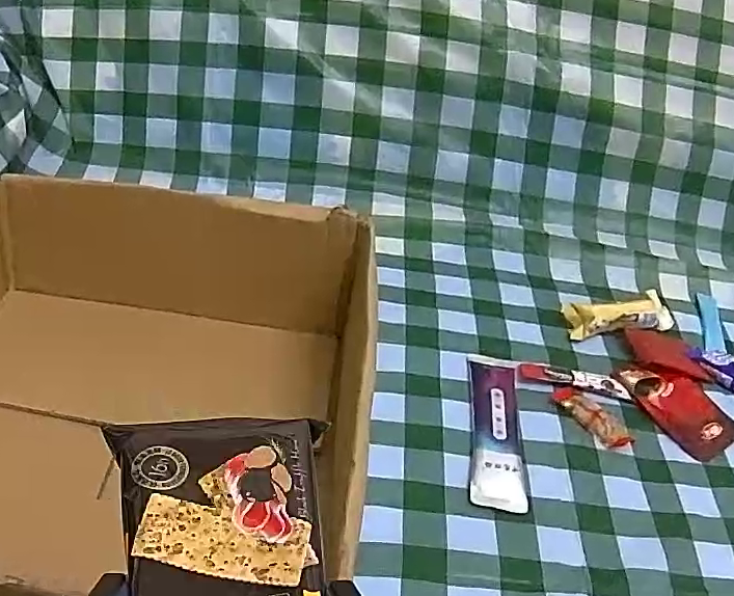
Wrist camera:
Need depth of the spot at pixel (269,3) from the camera. I need it in centimeters. Roughly is fine. Tell me briefly.
Looks like 76 centimetres.
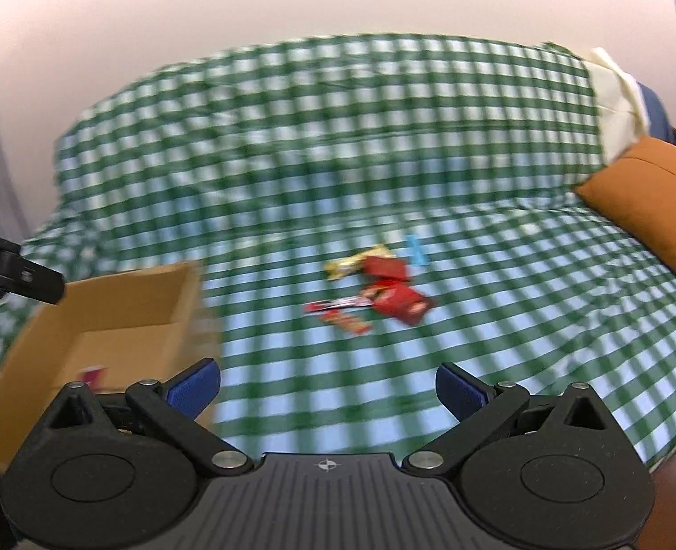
Need depth of the spot at pixel (529,115) from the camera. I need it in centimeters. Roughly is fine. Tell me briefly.
Looks like 67 centimetres.
